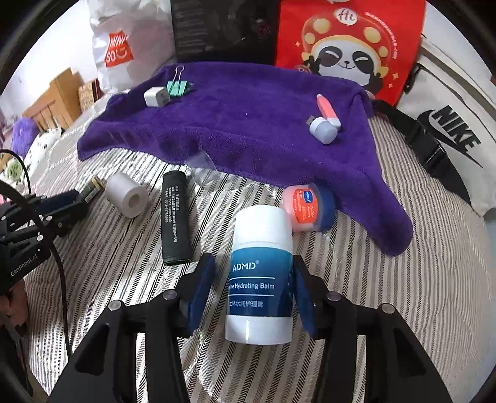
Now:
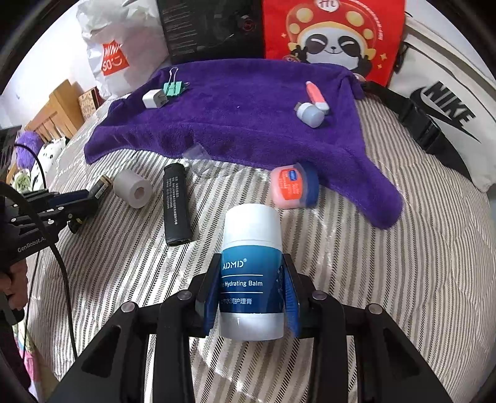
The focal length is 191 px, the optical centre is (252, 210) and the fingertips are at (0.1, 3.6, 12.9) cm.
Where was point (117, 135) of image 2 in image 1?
[113, 132]
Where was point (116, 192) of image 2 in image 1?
[107, 197]
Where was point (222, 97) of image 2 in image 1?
[228, 102]
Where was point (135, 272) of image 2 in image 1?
[126, 289]
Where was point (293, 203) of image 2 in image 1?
[307, 227]
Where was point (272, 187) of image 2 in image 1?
[284, 207]
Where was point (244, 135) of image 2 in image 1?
[252, 145]
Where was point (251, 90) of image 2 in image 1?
[260, 98]
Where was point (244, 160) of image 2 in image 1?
[252, 174]
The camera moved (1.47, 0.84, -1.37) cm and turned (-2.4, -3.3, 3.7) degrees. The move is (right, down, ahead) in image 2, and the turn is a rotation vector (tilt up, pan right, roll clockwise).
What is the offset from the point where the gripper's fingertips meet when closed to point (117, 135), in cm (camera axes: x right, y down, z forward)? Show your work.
Match in image 1: (113, 132)
Lens distortion: too large to triangulate
Depth by eye ~ 17.9 cm
Right of the camera ~ -16.8 cm
Down from the camera ~ -9.4 cm
Offset = (right, down, depth) - fingertips = (-16.8, -9.4, 17.9) - (0.1, 3.6, 12.9) = (-16.9, -13.0, 5.0) cm
Between the fingers? no
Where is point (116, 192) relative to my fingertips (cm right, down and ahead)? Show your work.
Match in image 1: (107, 197)
Lens distortion: too large to triangulate
Depth by eye ~ 14.9 cm
Right of the camera ~ -13.1 cm
Down from the camera ~ -1.7 cm
Offset = (right, down, depth) - fingertips = (-13.1, -1.7, 14.9) - (0.1, 3.6, 12.9) = (-13.2, -5.3, 2.0) cm
Between the fingers? no
